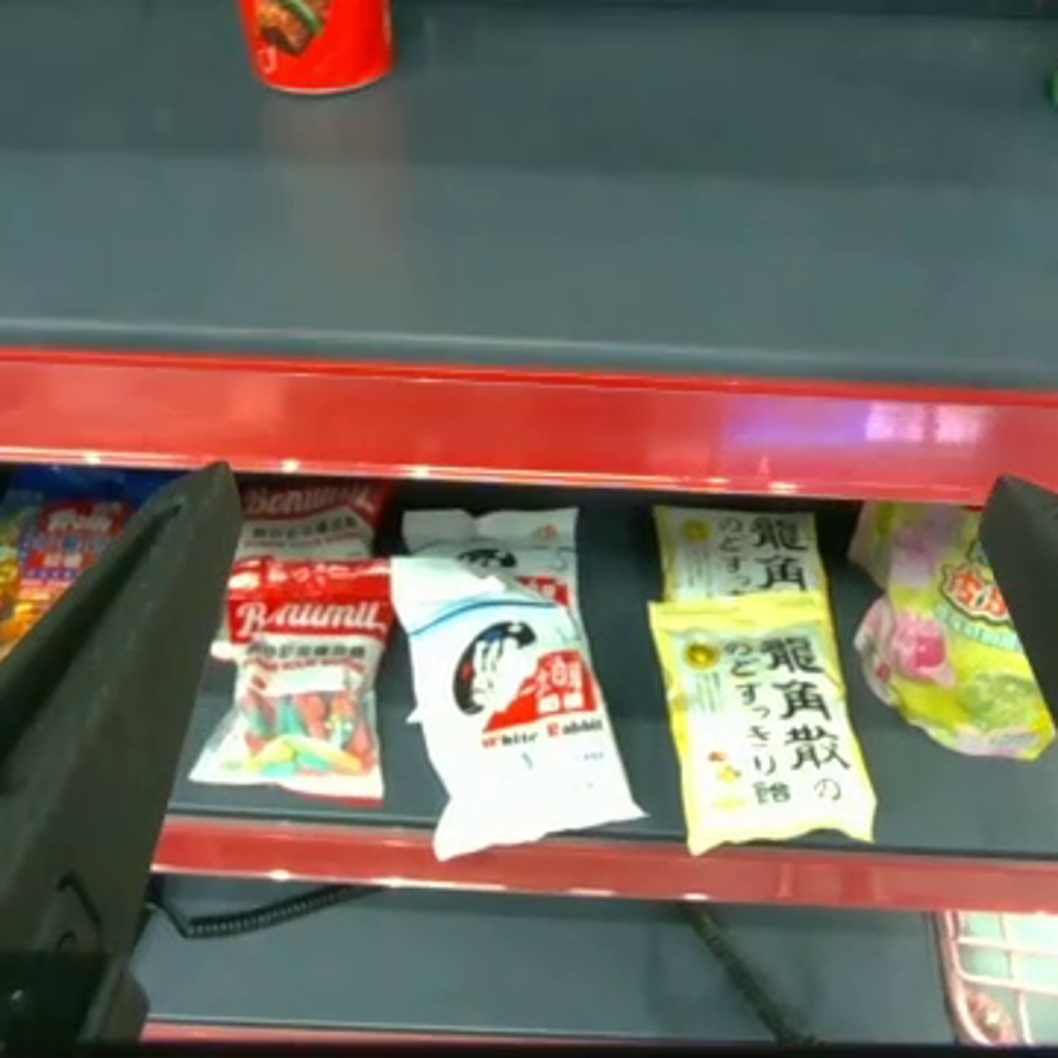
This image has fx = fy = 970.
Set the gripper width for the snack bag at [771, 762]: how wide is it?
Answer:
Probably around 112 mm.
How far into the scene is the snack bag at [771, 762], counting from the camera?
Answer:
Maybe 595 mm.
